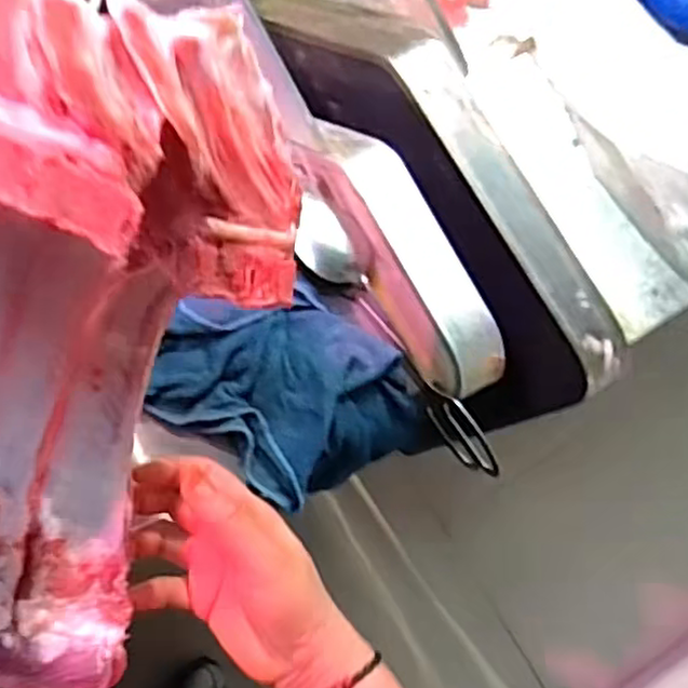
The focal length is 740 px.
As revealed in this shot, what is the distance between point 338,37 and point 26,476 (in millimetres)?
456

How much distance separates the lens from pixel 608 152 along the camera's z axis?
2.052 feet

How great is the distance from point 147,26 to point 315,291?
0.959ft

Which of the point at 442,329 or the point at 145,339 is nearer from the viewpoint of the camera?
the point at 145,339

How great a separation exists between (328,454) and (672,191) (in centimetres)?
32.6

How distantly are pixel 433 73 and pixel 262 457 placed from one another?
30.8 centimetres

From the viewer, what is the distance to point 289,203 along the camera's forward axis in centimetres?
32.9

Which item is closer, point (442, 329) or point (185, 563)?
point (185, 563)

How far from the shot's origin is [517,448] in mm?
1481

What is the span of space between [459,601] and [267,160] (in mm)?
1246

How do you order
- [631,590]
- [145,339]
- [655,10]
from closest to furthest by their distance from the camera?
[145,339]
[655,10]
[631,590]

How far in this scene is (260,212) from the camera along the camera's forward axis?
321mm

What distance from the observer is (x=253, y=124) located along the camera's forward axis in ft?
1.047

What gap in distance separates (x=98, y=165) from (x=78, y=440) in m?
0.171

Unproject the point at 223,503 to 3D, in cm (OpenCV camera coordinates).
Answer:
(-6.1, 8.0, 35.3)

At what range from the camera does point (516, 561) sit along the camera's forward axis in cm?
142.6

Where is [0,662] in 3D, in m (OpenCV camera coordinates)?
(-0.172, 0.159, 0.328)

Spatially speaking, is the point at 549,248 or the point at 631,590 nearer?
the point at 549,248

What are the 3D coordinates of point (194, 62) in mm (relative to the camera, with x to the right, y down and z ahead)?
(-60, -106, 301)

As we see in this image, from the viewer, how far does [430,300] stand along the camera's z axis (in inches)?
21.86

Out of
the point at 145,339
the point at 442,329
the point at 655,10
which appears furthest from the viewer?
the point at 655,10

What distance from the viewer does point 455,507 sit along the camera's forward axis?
1.450m

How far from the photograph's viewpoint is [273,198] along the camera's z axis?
325 mm
